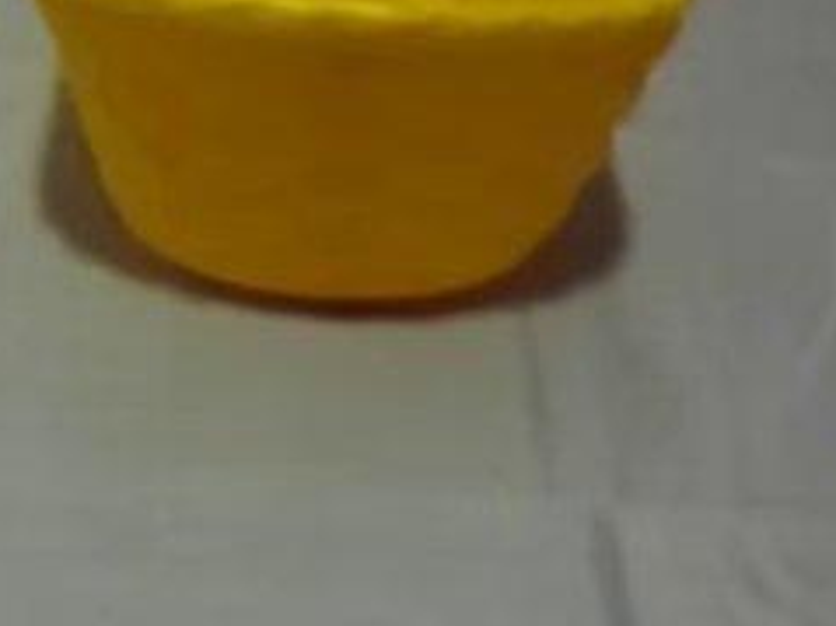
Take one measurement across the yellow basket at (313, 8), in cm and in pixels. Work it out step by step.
Real span ≈ 15.2 cm
Opposite edges: (61, 57), (655, 57)
Span in the image = 655 - 61 = 594 px
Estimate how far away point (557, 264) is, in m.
0.41
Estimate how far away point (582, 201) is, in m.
0.43
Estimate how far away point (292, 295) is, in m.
0.39
